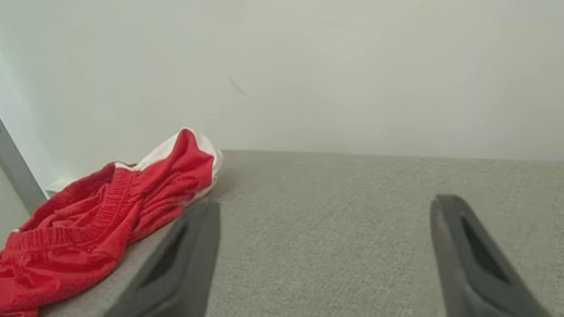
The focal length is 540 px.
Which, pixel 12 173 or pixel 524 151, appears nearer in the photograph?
pixel 524 151

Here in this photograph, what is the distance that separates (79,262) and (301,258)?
16.2 centimetres

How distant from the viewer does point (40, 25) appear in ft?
3.054

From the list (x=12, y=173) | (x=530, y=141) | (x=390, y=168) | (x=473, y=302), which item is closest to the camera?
(x=473, y=302)

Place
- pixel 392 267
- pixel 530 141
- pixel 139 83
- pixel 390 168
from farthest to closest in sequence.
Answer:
pixel 139 83 > pixel 530 141 > pixel 390 168 > pixel 392 267

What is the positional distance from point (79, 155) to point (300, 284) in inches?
33.11

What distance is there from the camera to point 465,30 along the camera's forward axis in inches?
20.17

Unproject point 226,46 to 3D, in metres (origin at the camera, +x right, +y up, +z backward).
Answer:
(-0.073, 0.149, -0.714)

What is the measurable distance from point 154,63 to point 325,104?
11.66 inches

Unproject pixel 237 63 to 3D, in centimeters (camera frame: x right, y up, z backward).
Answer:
(-5.9, 12.6, -71.7)

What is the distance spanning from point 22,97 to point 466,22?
88.4cm

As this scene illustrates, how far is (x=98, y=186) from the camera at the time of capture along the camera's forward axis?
0.519 meters

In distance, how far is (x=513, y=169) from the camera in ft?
1.255

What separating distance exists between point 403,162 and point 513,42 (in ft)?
0.566

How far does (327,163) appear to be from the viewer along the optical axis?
18.95 inches

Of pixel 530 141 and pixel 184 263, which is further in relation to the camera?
pixel 530 141

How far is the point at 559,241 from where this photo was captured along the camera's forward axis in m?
0.281

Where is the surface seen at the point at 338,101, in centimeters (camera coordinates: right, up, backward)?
(6.9, 7.0, -64.6)

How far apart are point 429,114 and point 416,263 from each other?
311 millimetres

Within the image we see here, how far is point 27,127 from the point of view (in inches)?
43.21

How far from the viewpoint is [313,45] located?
631 mm

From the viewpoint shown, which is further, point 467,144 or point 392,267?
point 467,144

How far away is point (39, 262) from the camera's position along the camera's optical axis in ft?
1.267
